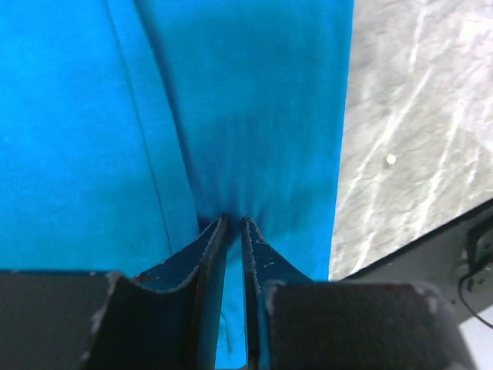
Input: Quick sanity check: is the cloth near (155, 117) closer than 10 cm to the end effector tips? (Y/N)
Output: Y
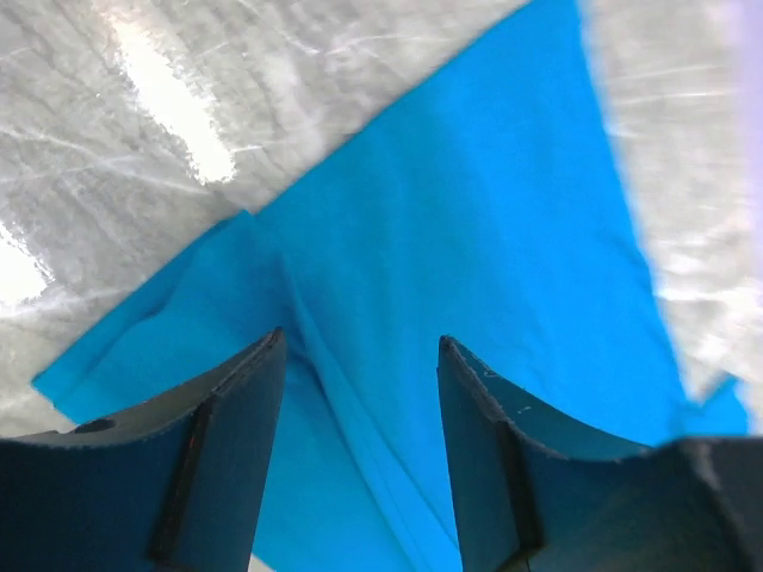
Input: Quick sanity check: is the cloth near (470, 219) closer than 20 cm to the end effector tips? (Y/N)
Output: Y
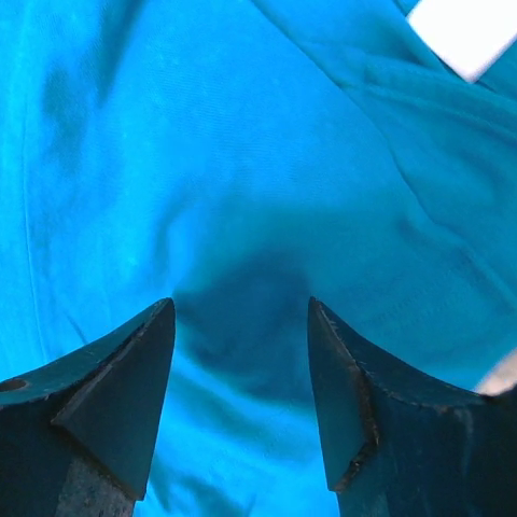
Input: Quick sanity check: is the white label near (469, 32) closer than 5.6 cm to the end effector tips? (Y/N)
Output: N
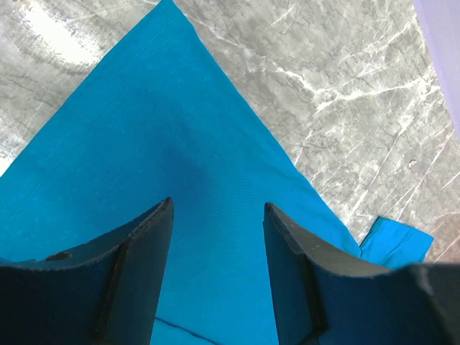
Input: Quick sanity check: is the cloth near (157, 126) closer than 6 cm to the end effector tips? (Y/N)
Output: N
